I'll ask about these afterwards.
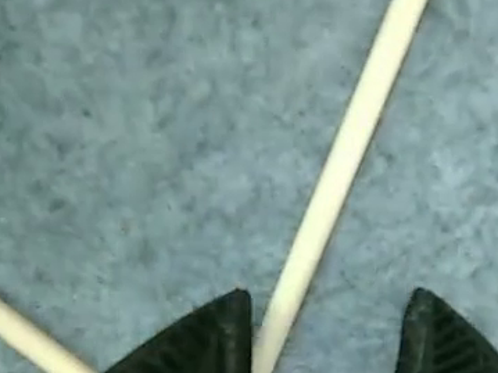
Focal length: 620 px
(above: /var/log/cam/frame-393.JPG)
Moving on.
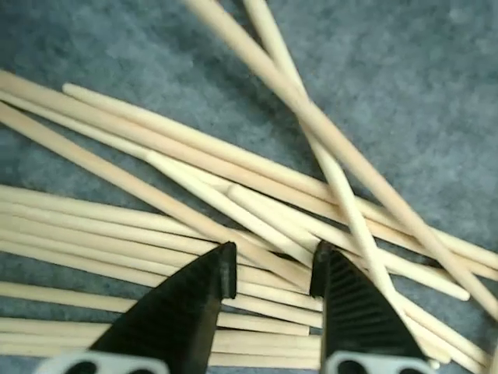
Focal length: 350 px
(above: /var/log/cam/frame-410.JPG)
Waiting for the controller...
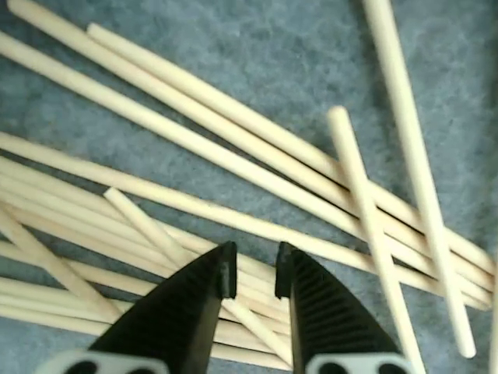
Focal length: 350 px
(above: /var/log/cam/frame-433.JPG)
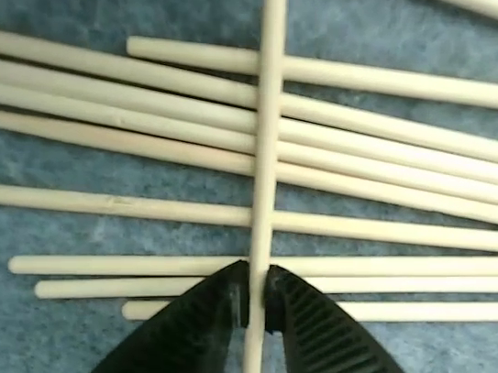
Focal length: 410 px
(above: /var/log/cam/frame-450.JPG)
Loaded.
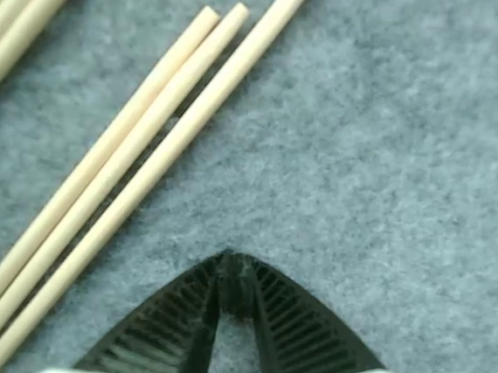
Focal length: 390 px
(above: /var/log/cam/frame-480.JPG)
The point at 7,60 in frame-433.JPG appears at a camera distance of one hundred four millimetres.
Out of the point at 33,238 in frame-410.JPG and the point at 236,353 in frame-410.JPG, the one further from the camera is the point at 236,353 in frame-410.JPG.
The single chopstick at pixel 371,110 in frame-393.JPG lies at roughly one hundred twenty millimetres from the camera.
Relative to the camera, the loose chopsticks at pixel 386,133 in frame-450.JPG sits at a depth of one hundred six millimetres.
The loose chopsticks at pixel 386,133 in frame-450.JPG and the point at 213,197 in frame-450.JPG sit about fifty-one millimetres from each other.
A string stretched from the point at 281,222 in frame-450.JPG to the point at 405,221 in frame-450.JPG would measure thirty-six millimetres.
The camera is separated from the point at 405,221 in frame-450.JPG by one hundred sixteen millimetres.
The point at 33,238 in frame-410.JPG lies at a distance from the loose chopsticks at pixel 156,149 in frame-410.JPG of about sixty-one millimetres.
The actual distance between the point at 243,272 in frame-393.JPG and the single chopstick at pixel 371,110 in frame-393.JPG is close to forty-three millimetres.
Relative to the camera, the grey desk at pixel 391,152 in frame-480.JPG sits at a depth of one hundred eight millimetres.
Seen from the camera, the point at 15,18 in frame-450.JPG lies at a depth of one hundred thirteen millimetres.
